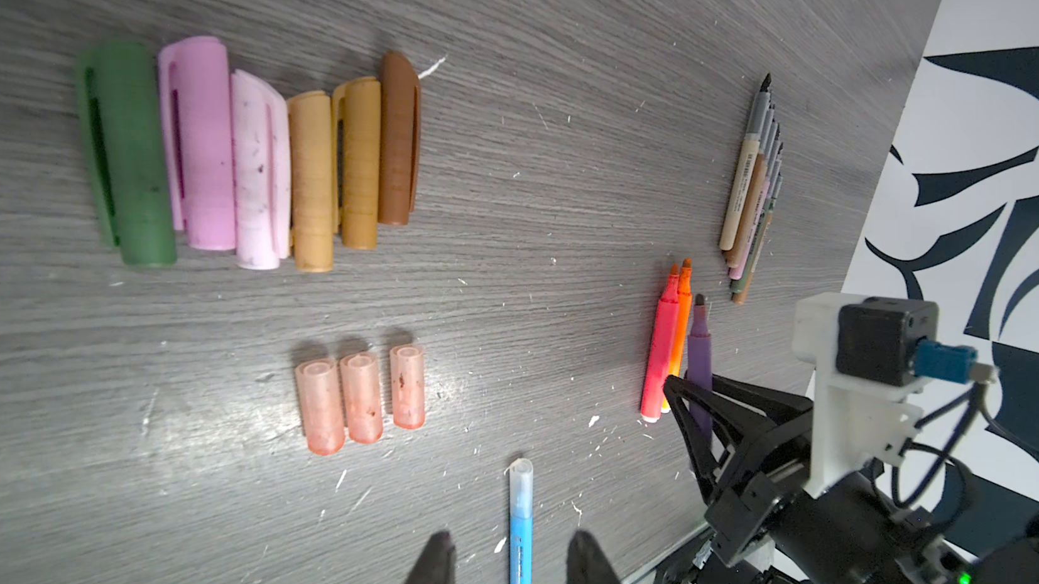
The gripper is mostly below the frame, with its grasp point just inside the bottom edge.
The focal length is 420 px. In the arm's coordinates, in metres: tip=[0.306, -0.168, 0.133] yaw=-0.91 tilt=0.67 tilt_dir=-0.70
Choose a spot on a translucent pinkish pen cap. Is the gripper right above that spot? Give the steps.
Translucent pinkish pen cap: at (319, 392)
Spot straight below the gripper: (344, 377)
Gap right in the image ~ -0.011 m
Gap up in the image ~ -0.001 m
Image right, in the arm's axes = (cos(yaw), sin(yaw)) = (cos(-0.91), sin(-0.91)) = (0.614, -0.790)
Image up, in the arm's axes = (-sin(yaw), cos(yaw)) = (0.790, 0.614)
Move = gap right * image right + gap up * image up = -0.011 * (0.614, -0.790) + (-0.001) * (0.790, 0.614) = (-0.008, 0.008) m
Goal = tip + move = (0.306, -0.168) + (-0.008, 0.008) = (0.298, -0.160) m
Length of the move = sqrt((-0.008)**2 + 0.008**2) = 0.011 m
Lined up (within 0.02 m)? 0.011 < 0.02, so yes
